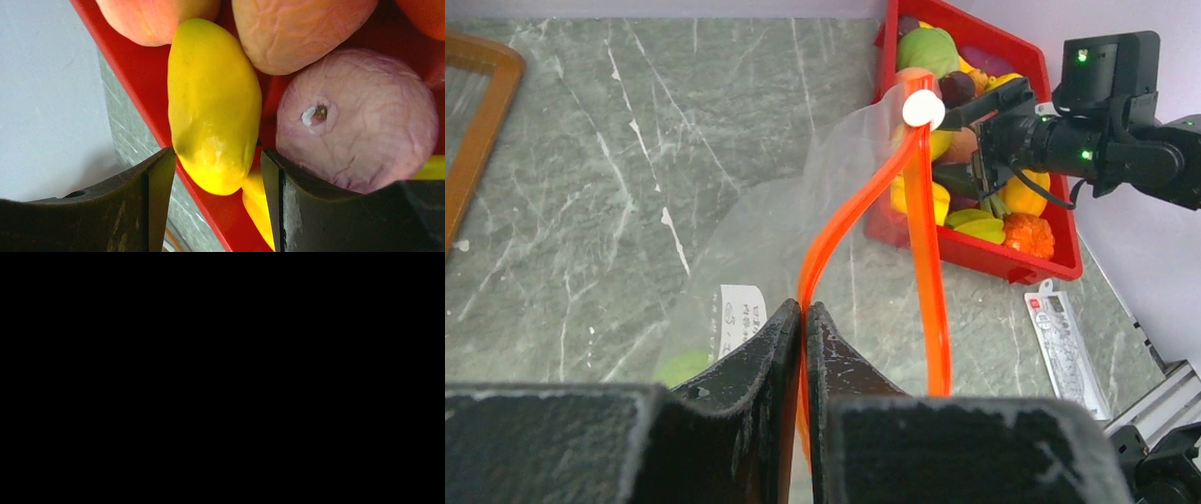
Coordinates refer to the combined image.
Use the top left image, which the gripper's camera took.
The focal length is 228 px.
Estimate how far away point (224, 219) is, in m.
0.20
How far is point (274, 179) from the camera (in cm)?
10.5
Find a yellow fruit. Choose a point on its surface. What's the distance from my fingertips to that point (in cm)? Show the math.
Where the fingertips would meet: at (217, 153), depth ≈ 14.9 cm
Yellow fruit: at (214, 104), depth ≈ 11.4 cm
Ahead = object depth - fingertip depth = 11.4 - 14.9 = -3.5 cm
Right of the fingertips ≈ 0.0 cm
Down from the fingertips ≈ -2.9 cm
Distance = sqrt(ahead^2 + right^2 + down^2) = sqrt((-3.5)^2 + 0.0^2 + (-2.9)^2) = 4.5 cm
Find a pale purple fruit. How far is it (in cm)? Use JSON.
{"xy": [357, 121], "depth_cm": 9.2}
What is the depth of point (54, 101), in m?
0.37
